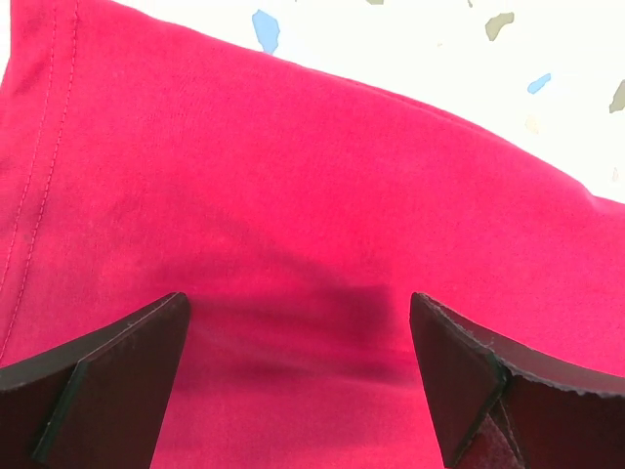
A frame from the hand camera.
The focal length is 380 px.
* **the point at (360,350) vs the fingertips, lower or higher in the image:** lower
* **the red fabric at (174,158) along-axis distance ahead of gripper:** 0.042 metres
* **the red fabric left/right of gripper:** left
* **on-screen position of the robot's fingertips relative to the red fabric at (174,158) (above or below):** below
